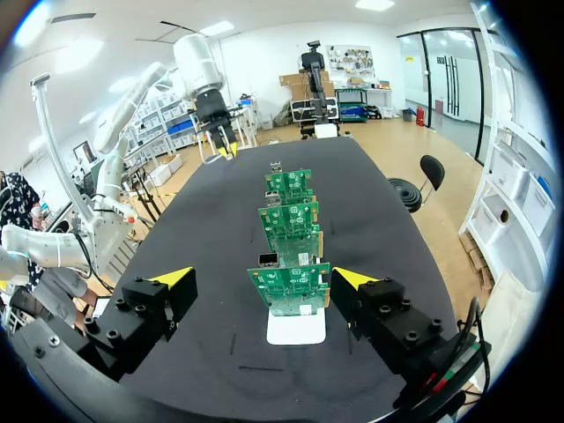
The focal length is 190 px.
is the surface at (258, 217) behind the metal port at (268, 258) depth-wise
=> yes
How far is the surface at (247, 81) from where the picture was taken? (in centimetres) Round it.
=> The depth is 316 cm.
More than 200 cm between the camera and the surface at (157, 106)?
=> yes
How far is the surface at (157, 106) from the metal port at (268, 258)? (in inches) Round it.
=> Roughly 199 in in a straight line.
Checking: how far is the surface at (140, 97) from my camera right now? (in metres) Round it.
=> That's 0.47 m.
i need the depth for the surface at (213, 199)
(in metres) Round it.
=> It's 0.53 m away.
